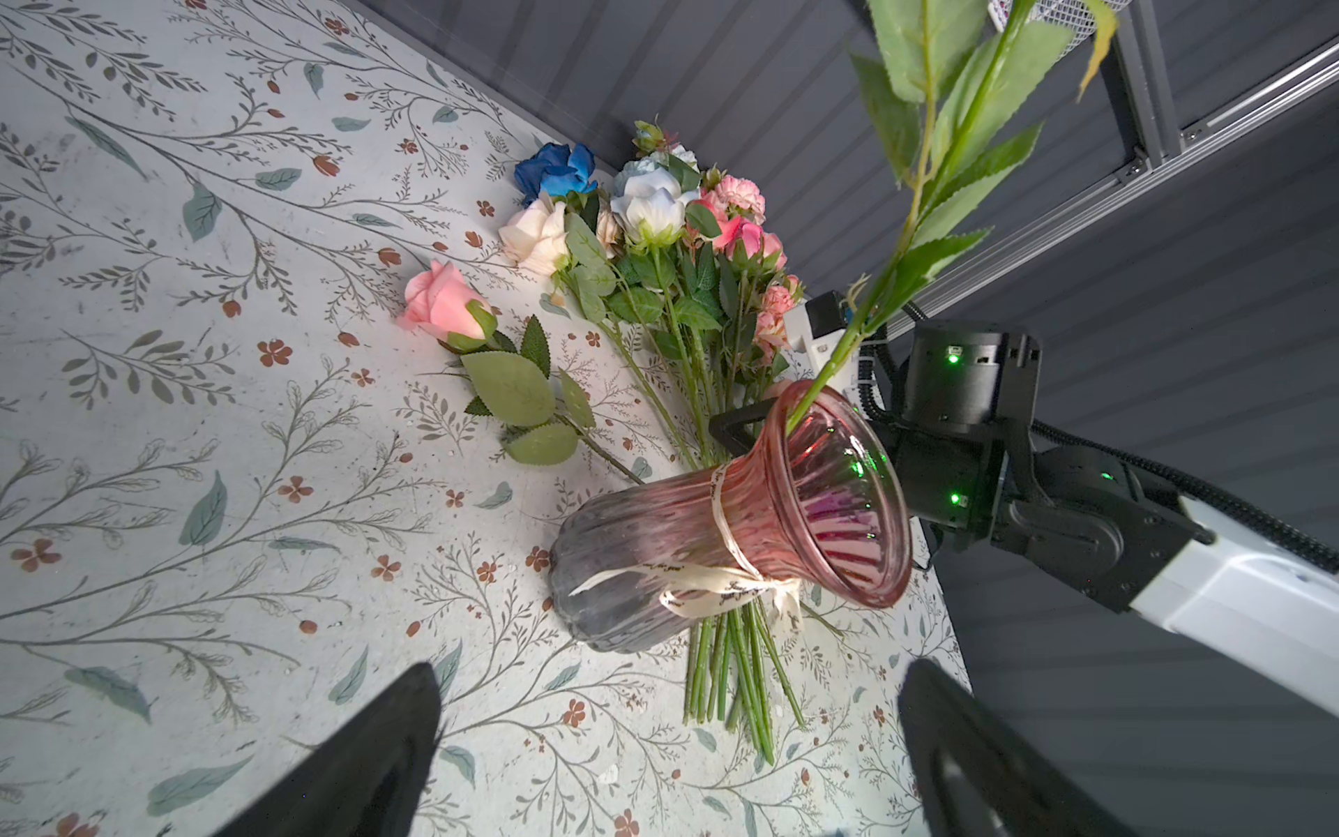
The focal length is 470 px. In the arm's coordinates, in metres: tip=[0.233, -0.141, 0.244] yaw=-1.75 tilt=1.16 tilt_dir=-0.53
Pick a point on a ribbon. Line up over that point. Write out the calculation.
Ribbon: at (722, 588)
Going straight down, the gripper lands at: (393, 724)
Gap right in the image ≈ 0.100 m
Gap up in the image ≈ 0.050 m
Image right, in the arm's axes = (cos(yaw), sin(yaw)) = (cos(-1.75), sin(-1.75)) = (-0.178, -0.984)
Image up, in the arm's axes = (-sin(yaw), cos(yaw)) = (0.984, -0.178)
Move = gap right * image right + gap up * image up = 0.100 * (-0.178, -0.984) + 0.050 * (0.984, -0.178) = (0.031, -0.107) m
Goal = tip + move = (0.233, -0.141) + (0.031, -0.107) = (0.264, -0.248) m
Length of the move = sqrt(0.031^2 + (-0.107)^2) = 0.111 m
Lined up before the move (within 0.02 m)? 0.111 >= 0.02, so no
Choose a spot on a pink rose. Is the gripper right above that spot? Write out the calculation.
Pink rose: at (439, 294)
Going straight down, the gripper lands at: (393, 724)
Gap right in the image ≈ -0.047 m, after correcting for the viewing angle (in raw pixels, the point is right of the landing spot)
Gap up in the image ≈ 0.223 m
Image right, in the arm's axes = (cos(yaw), sin(yaw)) = (cos(-1.75), sin(-1.75)) = (-0.178, -0.984)
Image up, in the arm's axes = (-sin(yaw), cos(yaw)) = (0.984, -0.178)
Move = gap right * image right + gap up * image up = -0.047 * (-0.178, -0.984) + 0.223 * (0.984, -0.178) = (0.228, 0.007) m
Goal = tip + move = (0.233, -0.141) + (0.228, 0.007) = (0.461, -0.134) m
Length of the move = sqrt(0.228^2 + 0.007^2) = 0.228 m
Lined up (within 0.02 m)? 0.228 >= 0.02, so no
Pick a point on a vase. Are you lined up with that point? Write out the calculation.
Vase: at (657, 521)
Going straight down, the gripper lands at: (393, 724)
Gap right in the image ≈ 0.078 m
Gap up in the image ≈ 0.084 m
Image right, in the arm's axes = (cos(yaw), sin(yaw)) = (cos(-1.75), sin(-1.75)) = (-0.178, -0.984)
Image up, in the arm's axes = (-sin(yaw), cos(yaw)) = (0.984, -0.178)
Move = gap right * image right + gap up * image up = 0.078 * (-0.178, -0.984) + 0.084 * (0.984, -0.178) = (0.069, -0.092) m
Goal = tip + move = (0.233, -0.141) + (0.069, -0.092) = (0.302, -0.233) m
Length of the move = sqrt(0.069^2 + (-0.092)^2) = 0.115 m
Lined up (within 0.02 m)? 0.115 >= 0.02, so no
